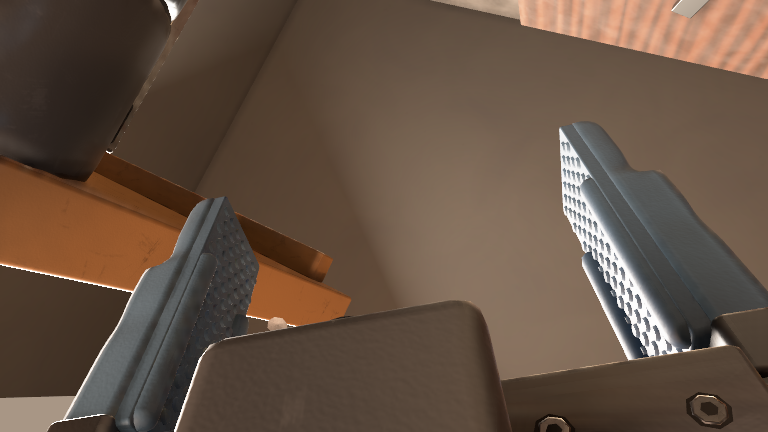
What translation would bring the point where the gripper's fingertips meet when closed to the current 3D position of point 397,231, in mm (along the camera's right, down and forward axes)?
(54, 71, 2135)

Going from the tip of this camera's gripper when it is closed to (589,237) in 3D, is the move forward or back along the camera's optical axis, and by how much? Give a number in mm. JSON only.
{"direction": "back", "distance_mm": 25}

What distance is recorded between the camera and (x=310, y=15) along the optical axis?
9.132ft

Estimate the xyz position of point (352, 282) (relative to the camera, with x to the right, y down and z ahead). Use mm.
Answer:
(-135, 284, 2290)

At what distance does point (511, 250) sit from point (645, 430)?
2.116 metres

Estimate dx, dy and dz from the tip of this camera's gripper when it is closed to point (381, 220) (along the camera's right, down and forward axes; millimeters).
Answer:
(-15, 24, 2172)

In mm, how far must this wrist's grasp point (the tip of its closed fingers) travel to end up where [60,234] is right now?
110

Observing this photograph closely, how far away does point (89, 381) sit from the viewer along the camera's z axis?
104 mm

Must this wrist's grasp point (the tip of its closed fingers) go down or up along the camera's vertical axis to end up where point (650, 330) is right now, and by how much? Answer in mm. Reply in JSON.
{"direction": "down", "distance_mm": 26}

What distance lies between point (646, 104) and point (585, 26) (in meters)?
1.276

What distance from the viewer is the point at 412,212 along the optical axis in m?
2.297

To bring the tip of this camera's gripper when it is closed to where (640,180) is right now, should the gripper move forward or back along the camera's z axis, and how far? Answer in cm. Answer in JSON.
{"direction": "back", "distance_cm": 4.3}

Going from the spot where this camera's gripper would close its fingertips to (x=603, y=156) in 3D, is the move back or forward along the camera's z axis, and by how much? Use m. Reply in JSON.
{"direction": "back", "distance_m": 0.031}

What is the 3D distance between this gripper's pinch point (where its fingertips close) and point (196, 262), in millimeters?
59

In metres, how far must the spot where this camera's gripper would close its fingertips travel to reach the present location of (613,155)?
0.060

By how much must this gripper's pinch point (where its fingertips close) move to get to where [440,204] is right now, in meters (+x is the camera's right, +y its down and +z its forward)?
(0.235, -0.044, 2.110)

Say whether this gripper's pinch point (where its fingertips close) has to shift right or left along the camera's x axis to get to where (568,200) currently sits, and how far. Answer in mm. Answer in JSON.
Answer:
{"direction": "right", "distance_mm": 47}

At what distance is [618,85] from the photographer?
2177 mm

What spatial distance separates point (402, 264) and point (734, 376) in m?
2.187

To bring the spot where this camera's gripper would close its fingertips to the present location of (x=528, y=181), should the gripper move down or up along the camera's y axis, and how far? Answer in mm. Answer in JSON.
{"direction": "up", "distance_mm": 136}
